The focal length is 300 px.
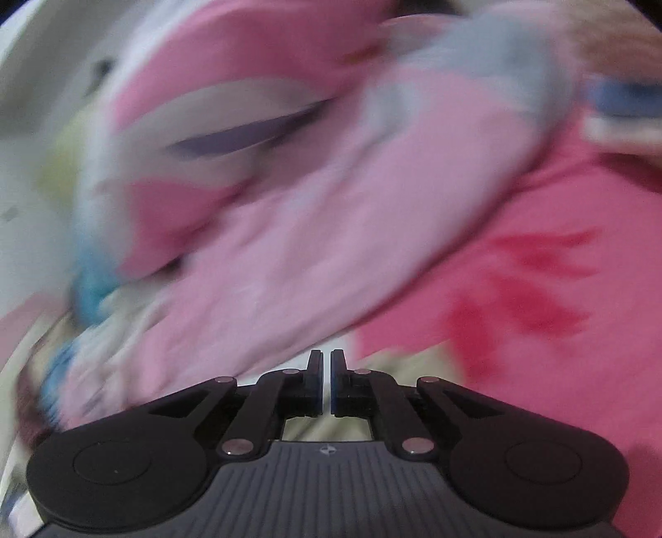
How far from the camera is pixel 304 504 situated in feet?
0.138

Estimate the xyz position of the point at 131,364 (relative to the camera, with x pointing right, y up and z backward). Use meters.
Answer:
(-0.302, -0.124, -0.396)

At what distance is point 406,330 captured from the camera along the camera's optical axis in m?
0.208

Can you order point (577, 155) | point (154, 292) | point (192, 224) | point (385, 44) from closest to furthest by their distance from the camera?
point (577, 155) → point (385, 44) → point (192, 224) → point (154, 292)

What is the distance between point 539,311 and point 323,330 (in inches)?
6.34

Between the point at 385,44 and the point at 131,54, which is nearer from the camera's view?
the point at 131,54

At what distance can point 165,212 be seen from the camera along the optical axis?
40.2cm

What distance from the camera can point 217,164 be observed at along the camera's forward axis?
354 millimetres

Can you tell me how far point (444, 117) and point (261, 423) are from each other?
0.918 ft

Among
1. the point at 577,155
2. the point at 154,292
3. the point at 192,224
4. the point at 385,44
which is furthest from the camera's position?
the point at 154,292

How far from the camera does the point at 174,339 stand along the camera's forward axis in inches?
14.01

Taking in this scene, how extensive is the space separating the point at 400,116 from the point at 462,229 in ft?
0.488

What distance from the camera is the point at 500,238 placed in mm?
198

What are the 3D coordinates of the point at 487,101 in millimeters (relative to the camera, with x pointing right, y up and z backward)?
(142, 163, -216)

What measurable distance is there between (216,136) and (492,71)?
30.8 cm

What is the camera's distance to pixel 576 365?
115 millimetres

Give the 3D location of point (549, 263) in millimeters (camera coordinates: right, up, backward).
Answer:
(140, 12, -160)

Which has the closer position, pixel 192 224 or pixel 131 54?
pixel 131 54

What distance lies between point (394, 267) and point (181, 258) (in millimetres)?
420

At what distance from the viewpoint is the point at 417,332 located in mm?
202

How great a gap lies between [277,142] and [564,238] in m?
0.347

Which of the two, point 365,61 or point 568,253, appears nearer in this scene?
point 568,253

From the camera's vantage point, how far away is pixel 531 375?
0.131 meters
